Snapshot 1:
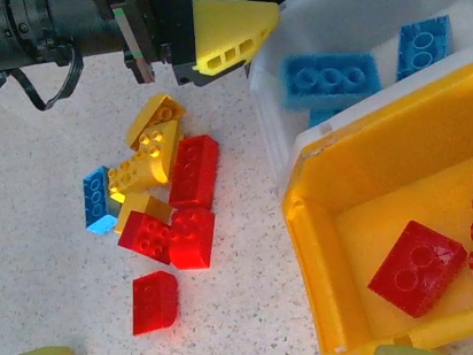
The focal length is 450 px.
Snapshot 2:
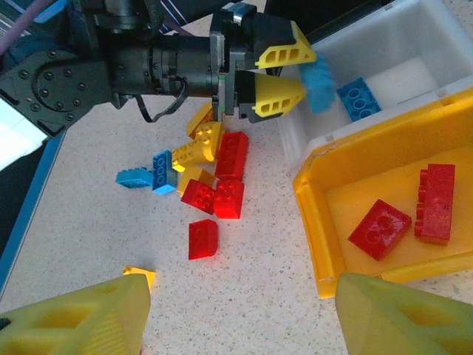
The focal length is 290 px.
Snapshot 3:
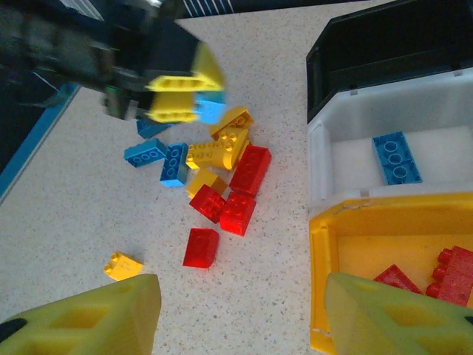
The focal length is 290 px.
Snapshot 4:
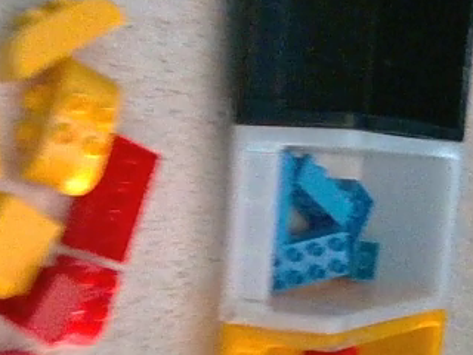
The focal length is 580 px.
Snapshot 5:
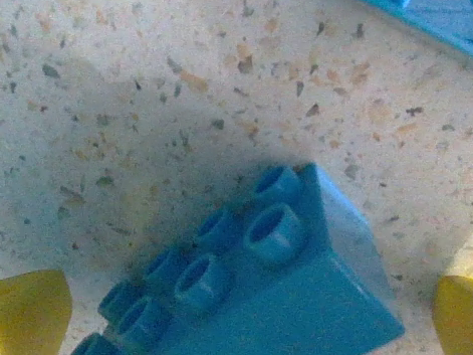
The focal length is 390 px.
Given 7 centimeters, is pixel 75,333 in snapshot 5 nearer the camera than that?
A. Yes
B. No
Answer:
B.
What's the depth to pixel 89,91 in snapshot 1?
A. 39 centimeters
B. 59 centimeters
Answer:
B.
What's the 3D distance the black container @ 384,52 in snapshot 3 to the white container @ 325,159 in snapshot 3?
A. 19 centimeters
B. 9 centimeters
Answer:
A.
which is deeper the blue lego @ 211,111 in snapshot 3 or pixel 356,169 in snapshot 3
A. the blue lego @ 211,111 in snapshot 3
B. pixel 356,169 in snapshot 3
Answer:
B.
